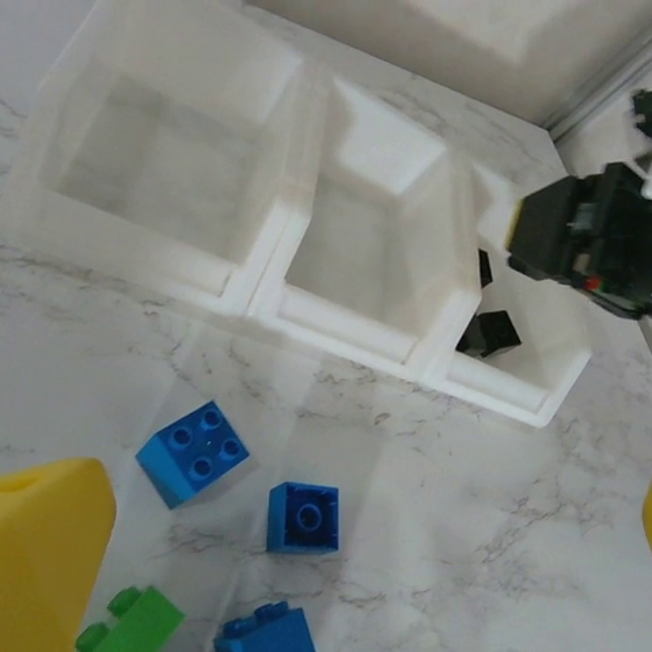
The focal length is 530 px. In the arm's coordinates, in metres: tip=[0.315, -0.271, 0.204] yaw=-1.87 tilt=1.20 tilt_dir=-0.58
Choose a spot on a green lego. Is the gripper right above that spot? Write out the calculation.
Green lego: pixel (150, 618)
Going straight down, the gripper lands at: (140, 588)
Gap right in the image ~ 0.005 m
Gap up in the image ~ -0.011 m
Image right, in the arm's axes = (cos(yaw), sin(yaw)) = (cos(-1.87), sin(-1.87)) = (-0.295, -0.956)
Image up, in the arm's axes = (-sin(yaw), cos(yaw)) = (0.956, -0.295)
Move = gap right * image right + gap up * image up = 0.005 * (-0.295, -0.956) + (-0.011) * (0.956, -0.295) = (-0.012, -0.002) m
Goal = tip + move = (0.315, -0.271) + (-0.012, -0.002) = (0.303, -0.273) m
Distance to move = sqrt((-0.012)**2 + (-0.002)**2) = 0.012 m
Lined up (within 0.02 m)? 0.012 < 0.02, so yes
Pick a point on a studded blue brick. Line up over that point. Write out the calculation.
Studded blue brick: pixel (186, 455)
Going straight down, the gripper lands at: (140, 588)
Gap right in the image ~ 0.004 m
Gap up in the image ~ 0.051 m
Image right, in the arm's axes = (cos(yaw), sin(yaw)) = (cos(-1.87), sin(-1.87)) = (-0.295, -0.956)
Image up, in the arm's axes = (-sin(yaw), cos(yaw)) = (0.956, -0.295)
Move = gap right * image right + gap up * image up = 0.004 * (-0.295, -0.956) + 0.051 * (0.956, -0.295) = (0.048, -0.019) m
Goal = tip + move = (0.315, -0.271) + (0.048, -0.019) = (0.363, -0.290) m
Distance to move = sqrt(0.048**2 + (-0.019)**2) = 0.052 m
Lined up before the move (within 0.02 m)? 0.052 >= 0.02, so no
